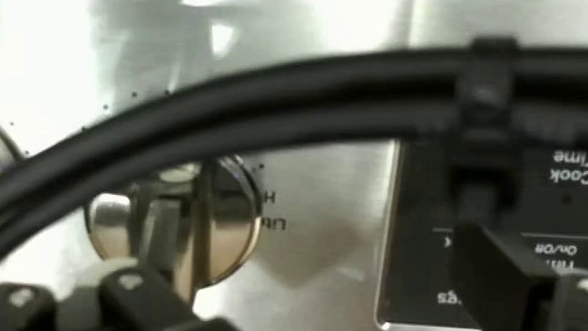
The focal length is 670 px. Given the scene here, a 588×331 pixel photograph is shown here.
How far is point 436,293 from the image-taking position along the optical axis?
0.207 meters

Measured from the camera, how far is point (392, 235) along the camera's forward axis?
20.1 cm

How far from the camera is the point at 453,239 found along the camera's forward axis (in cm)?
20.2

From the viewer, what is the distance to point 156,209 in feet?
0.520

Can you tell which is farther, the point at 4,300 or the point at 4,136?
the point at 4,136

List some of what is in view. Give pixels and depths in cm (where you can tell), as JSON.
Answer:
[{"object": "cable", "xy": [306, 87]}, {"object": "stove panel", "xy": [326, 241], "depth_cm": 20.1}, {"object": "knob", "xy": [173, 228], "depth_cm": 15.8}]

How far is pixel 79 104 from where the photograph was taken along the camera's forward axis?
0.183 metres

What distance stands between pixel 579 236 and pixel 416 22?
8.0cm

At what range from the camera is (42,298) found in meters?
0.111

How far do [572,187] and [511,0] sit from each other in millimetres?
56

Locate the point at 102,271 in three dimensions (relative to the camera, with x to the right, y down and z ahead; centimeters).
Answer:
(-3.7, 2.1, 12.6)

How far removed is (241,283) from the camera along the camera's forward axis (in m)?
0.204

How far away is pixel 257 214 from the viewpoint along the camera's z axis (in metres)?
0.180

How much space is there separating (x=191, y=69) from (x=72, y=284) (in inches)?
3.10

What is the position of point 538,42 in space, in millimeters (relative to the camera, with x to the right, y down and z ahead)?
(62, -32, 183)

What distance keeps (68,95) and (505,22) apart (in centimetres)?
11.9

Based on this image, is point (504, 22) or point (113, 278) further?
point (504, 22)

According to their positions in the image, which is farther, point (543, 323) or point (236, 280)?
point (236, 280)
